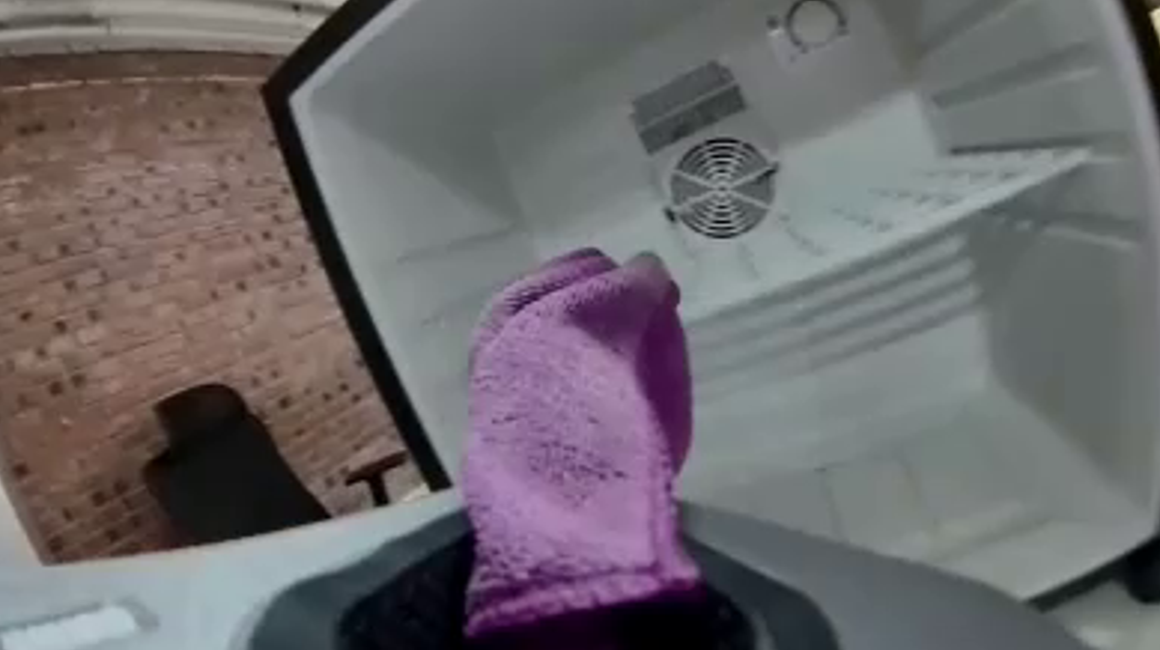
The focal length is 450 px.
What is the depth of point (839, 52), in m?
0.267
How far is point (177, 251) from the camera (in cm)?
130.6
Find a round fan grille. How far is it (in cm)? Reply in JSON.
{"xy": [720, 195], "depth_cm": 32.1}
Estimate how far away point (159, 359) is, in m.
1.167
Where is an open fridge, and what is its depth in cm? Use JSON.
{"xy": [571, 159], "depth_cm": 38.2}
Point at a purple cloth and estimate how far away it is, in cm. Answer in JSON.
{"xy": [571, 535], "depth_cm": 7.3}
